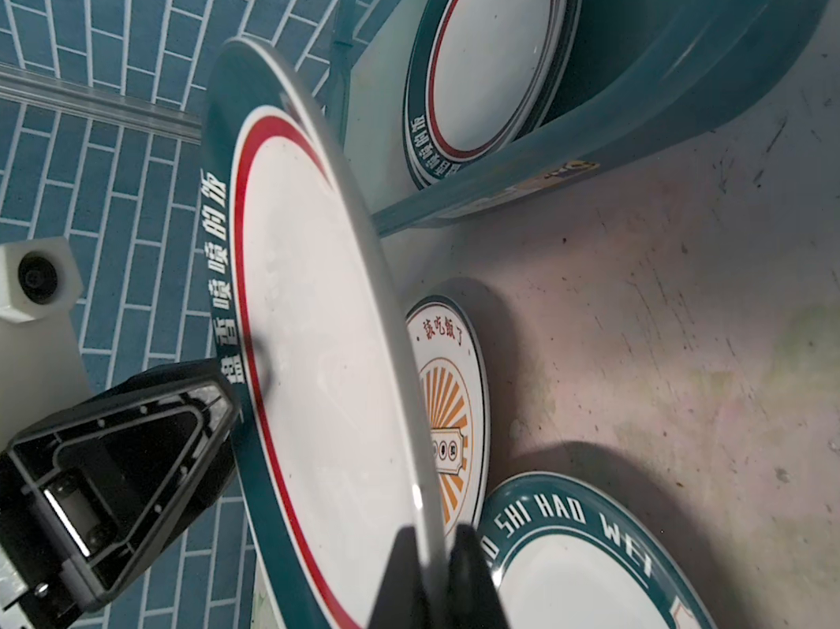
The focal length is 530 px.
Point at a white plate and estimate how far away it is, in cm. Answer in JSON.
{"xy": [451, 369], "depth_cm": 35.6}
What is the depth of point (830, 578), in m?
0.170
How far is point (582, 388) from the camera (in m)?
0.273
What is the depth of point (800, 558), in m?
0.179
